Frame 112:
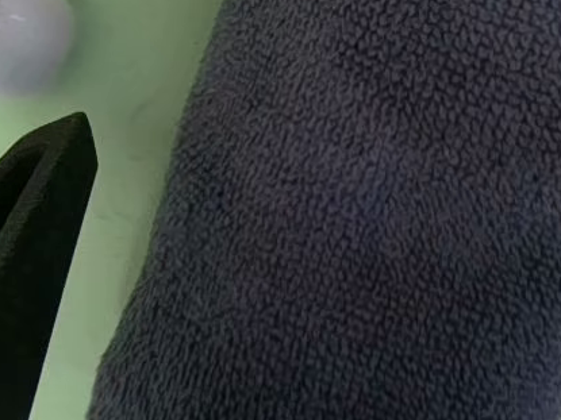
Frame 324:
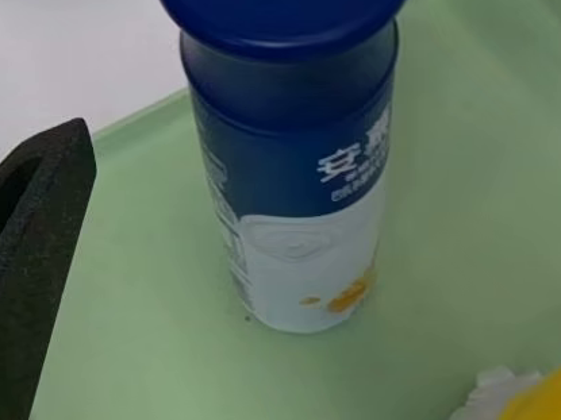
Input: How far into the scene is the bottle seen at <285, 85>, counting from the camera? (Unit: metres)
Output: About 0.162 meters.
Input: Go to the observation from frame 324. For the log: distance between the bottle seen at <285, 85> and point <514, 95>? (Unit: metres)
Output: About 0.208 meters.
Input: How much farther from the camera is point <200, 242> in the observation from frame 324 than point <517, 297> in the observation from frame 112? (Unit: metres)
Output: 0.220 meters.
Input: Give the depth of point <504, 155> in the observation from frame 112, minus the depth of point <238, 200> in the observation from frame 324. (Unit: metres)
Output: -0.110 meters.
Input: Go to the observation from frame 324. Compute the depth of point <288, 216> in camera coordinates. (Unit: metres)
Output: About 0.210 meters.
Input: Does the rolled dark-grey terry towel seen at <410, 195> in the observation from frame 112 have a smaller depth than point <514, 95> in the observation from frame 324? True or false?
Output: True.
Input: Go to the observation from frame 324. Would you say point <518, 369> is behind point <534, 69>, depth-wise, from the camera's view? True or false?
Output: False.
